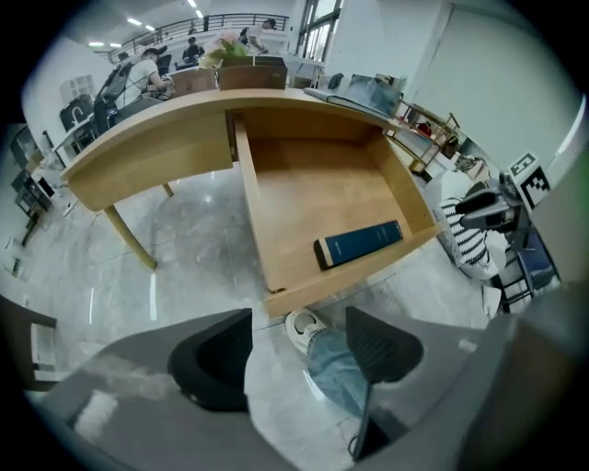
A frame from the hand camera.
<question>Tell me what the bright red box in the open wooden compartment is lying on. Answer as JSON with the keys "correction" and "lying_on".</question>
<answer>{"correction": "The box is dark blue, not bright red.", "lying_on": "the wooden bottom of the compartment"}</answer>
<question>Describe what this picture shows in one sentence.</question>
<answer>A fisheye view past two dark gripper jaws shows a wooden desk with its drawer pulled open and a dark blue box inside, in a bright room with a shiny tiled floor and people in the background.</answer>
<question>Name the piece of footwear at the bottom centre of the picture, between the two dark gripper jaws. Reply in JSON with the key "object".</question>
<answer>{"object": "shoe"}</answer>
<question>The point at column 314, row 193: more than 33 centimetres from the lens or not?</question>
<answer>no</answer>
